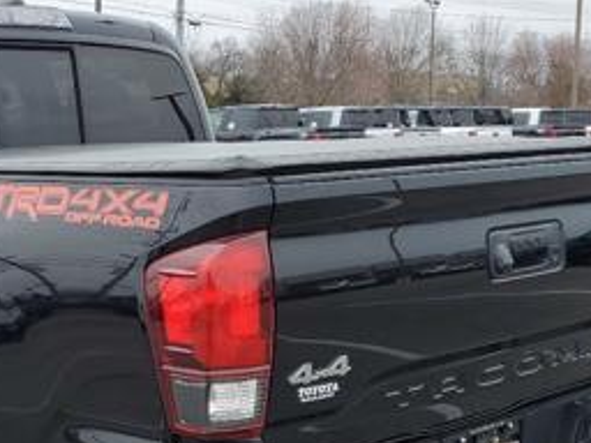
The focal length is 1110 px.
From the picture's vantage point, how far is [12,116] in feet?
13.1

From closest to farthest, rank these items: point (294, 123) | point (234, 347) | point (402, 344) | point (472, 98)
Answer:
point (234, 347), point (402, 344), point (294, 123), point (472, 98)

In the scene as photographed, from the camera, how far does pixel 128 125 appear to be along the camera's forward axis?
175 inches

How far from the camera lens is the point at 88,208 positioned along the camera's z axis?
2.43 metres

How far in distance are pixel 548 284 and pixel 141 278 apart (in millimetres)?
1246

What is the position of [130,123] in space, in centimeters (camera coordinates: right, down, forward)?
(-66, -39, 444)

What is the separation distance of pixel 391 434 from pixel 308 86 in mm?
66996

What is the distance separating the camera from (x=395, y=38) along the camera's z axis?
82.8 m

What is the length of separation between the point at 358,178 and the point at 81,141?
193 cm

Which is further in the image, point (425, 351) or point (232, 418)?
point (425, 351)

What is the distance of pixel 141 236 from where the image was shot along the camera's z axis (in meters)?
2.32

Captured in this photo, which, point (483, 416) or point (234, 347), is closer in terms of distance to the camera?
point (234, 347)

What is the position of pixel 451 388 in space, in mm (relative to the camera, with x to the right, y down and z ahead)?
(385, 419, 2816)

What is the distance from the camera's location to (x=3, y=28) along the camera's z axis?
13.1 ft

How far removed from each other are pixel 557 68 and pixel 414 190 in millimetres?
79533

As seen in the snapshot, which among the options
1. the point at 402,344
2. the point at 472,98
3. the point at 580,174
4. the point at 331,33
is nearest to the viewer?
the point at 402,344

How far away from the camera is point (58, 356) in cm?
244

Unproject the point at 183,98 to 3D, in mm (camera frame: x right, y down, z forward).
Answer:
(-473, -519, 4708)

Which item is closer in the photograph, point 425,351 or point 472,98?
point 425,351

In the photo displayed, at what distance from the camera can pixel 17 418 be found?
2547 mm

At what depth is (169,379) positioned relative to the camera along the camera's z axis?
2.26m

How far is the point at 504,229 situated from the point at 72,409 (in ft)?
3.88

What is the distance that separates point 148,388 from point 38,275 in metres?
0.41
